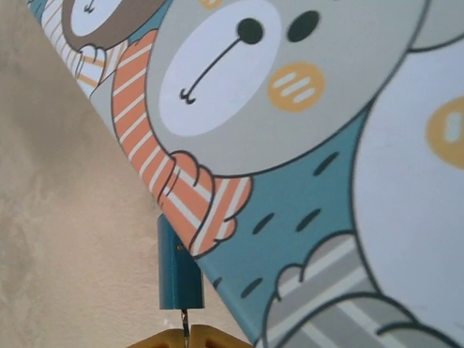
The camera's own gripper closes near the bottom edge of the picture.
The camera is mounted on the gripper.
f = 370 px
Query: am I lined up on the blue padlock at <178, 266> to within 0.05 m
Write 1 for yes and 0 for no.
Result: 1
